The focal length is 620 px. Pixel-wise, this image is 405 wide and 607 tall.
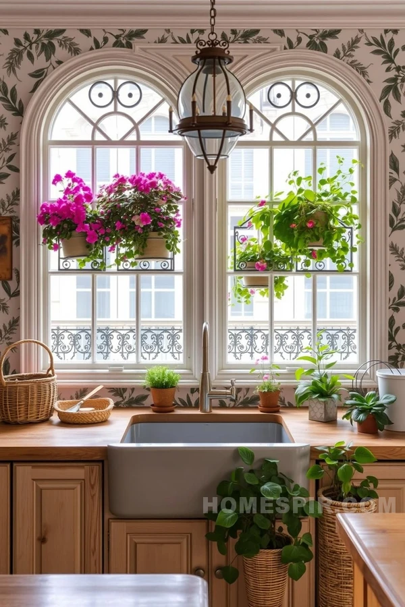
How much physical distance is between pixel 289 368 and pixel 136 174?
1279 millimetres

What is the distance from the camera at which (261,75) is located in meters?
3.14

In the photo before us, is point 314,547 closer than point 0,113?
Yes

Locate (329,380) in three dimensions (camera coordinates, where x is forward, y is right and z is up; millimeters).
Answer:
(3070, 626, -379)

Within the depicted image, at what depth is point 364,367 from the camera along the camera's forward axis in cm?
318

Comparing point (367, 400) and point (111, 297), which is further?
point (111, 297)

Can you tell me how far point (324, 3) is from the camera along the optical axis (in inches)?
120

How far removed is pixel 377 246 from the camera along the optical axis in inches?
123

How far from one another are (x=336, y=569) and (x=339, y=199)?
5.76ft

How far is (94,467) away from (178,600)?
1.23 metres

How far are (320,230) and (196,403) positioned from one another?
3.47 feet

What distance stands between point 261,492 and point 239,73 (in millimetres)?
2044

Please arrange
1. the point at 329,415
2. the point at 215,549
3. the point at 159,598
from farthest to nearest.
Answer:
1. the point at 329,415
2. the point at 215,549
3. the point at 159,598

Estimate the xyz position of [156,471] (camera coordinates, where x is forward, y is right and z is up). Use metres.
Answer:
(2.33, -0.17, -0.63)

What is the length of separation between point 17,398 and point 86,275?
79cm

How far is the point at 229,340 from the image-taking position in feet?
10.6

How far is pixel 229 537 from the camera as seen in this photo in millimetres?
2338

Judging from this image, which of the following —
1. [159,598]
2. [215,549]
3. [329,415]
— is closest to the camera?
[159,598]

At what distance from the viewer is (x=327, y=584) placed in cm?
234

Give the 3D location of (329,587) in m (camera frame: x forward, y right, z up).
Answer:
(2.34, 0.48, -1.07)

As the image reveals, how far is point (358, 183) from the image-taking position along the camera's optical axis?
3203 millimetres

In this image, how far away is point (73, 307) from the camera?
323 centimetres

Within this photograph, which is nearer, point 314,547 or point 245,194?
point 314,547
